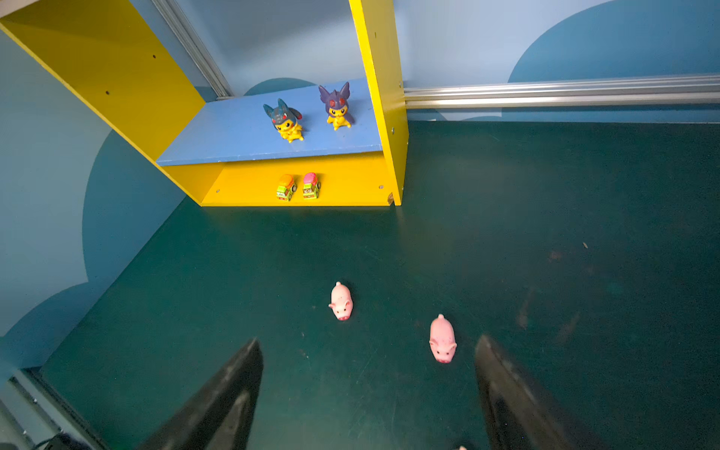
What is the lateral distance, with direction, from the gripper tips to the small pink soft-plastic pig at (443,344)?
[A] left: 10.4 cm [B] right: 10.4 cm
B
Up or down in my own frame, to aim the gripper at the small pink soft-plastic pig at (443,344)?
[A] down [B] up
A
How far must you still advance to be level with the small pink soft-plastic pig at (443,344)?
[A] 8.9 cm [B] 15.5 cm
B
